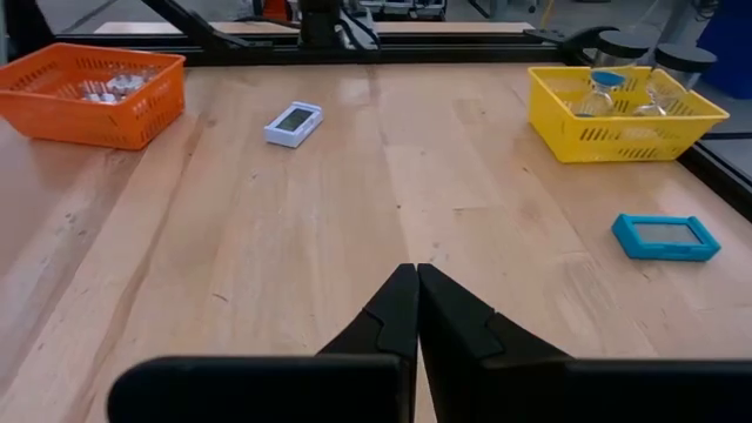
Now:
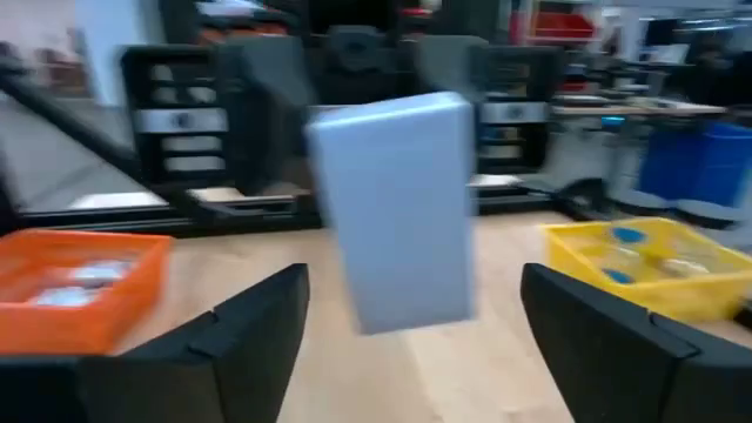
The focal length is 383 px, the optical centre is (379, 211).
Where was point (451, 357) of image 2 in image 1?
[422, 170]
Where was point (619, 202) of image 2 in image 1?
[604, 43]
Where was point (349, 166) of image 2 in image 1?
out of view
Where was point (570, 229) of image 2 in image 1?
[551, 71]
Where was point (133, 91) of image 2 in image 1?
moved
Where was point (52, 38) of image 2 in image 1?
out of view
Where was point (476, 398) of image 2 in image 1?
[434, 198]
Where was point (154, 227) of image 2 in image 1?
[172, 52]
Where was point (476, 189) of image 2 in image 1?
[489, 35]
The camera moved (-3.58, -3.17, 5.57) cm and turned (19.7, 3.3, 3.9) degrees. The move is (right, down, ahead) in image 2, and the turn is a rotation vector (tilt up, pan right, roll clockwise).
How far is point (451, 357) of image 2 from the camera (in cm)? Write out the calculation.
Match in image 1: (422, 170)
Lens distortion: small
Corrected for the turn = (422, 170) rotated by (-19.7, -3.3, -3.9) degrees = (402, 301)
Parallax in y = 301 - 357 = -56 px
Pixels from centre = 301 - 211 = 90 px
Depth = (focal length · move down - pixels from centre · move ahead) / parallax = (383 · (-3.17) - 90 · 5.57) / (-56) = (-1214.11 - 501.3) / (-56) = -1715.41 / (-56) = 30.6 cm
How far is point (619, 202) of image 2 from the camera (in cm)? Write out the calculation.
Match in image 1: (604, 43)
Lens distortion: small
Corrected for the turn = (604, 43) rotated by (-19.7, -3.3, -3.9) degrees = (551, 175)
Parallax in x = 551 - 619 = -68 px
Pixels from centre = 551 - 379 = 172 px
Depth = (focal length · move right - pixels from centre · move ahead) / parallax = (383 · (-3.58) - 172 · 5.57) / (-68) = (-1371.14 - 958.04) / (-68) = -2329.18 / (-68) = 34.3 cm
